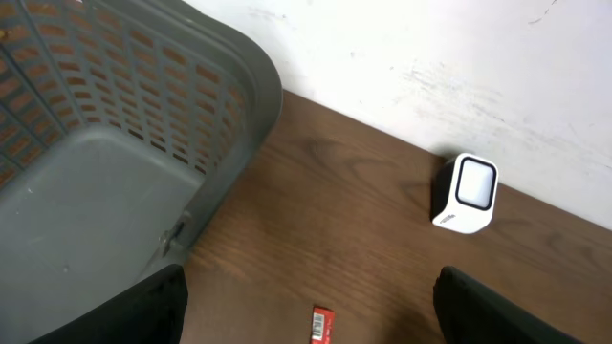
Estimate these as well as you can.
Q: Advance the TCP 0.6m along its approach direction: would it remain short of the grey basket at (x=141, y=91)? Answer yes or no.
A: no
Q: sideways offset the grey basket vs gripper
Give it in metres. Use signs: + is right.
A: -0.203
